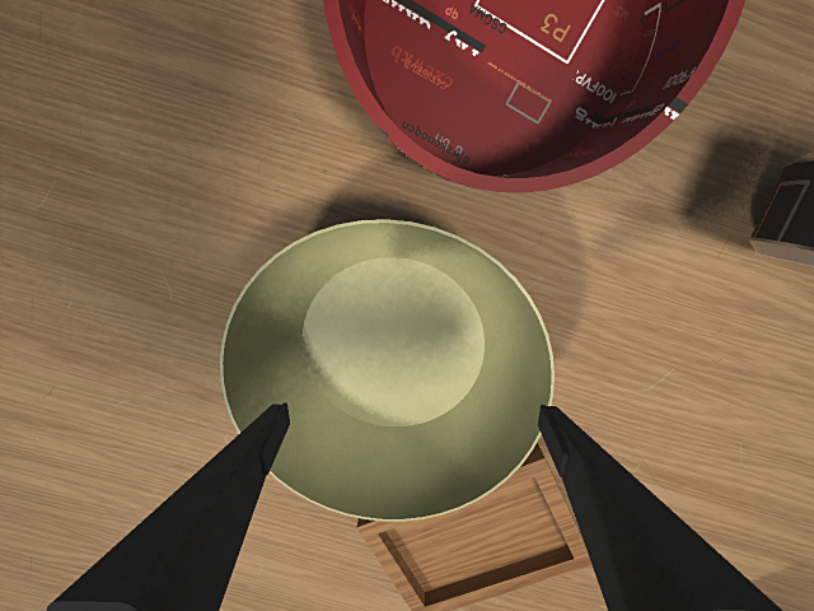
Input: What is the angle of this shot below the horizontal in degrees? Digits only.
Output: 72
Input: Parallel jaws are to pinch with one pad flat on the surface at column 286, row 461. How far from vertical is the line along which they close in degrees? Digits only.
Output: 77
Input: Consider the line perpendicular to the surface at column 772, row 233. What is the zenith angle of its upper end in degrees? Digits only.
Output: 79
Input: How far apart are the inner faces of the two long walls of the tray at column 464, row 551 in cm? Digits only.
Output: 5.4
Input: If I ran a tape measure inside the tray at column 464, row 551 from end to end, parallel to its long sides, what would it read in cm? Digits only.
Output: 8.3
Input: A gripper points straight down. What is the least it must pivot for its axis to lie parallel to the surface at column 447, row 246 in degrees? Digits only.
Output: 27
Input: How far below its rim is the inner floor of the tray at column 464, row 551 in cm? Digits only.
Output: 0.8
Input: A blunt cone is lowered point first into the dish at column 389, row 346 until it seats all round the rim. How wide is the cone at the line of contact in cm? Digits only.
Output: 11.9
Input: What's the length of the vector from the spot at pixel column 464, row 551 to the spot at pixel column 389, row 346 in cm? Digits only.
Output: 12.1
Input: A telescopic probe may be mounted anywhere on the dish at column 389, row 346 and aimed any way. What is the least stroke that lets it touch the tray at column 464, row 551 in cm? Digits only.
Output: 2.1
